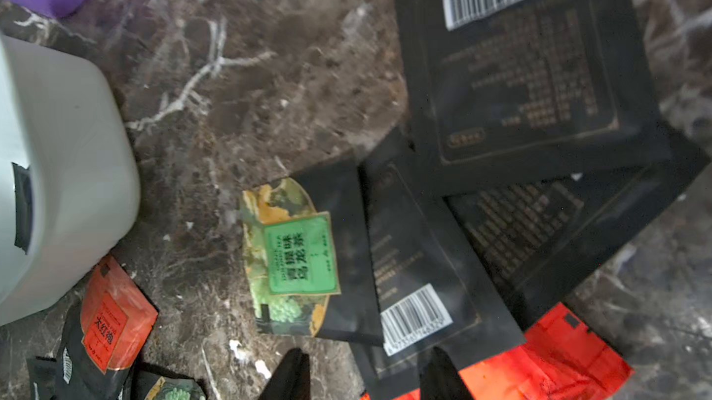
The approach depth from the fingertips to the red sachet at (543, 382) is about 13mm.
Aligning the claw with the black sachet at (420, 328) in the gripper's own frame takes 25mm right and 31mm down.
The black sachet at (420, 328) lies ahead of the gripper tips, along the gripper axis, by 36mm.
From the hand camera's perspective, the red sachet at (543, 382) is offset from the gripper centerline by 29mm down.
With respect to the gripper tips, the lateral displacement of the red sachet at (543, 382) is 65mm right.
